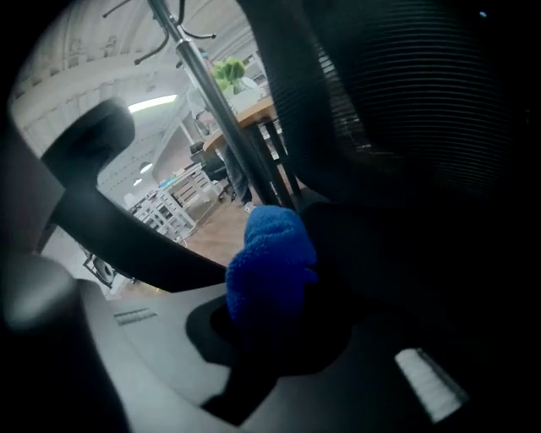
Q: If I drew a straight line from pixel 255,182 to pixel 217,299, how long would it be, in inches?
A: 12.4
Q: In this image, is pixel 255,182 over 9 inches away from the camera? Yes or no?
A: Yes
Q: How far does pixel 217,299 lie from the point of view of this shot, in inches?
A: 2.5
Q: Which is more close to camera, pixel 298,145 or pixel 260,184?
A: pixel 298,145
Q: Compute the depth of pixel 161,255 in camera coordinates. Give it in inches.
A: 4.0
